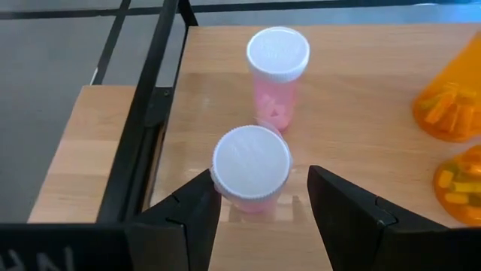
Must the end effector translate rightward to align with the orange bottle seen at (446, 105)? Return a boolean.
true
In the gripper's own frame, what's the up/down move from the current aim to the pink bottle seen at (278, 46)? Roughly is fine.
6 cm up
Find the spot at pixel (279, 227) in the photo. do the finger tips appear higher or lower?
higher
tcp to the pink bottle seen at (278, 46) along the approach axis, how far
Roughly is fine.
2 cm
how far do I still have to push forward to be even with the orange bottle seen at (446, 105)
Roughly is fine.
4 cm
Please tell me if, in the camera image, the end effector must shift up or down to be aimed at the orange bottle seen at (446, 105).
up
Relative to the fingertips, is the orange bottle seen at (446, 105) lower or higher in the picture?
higher
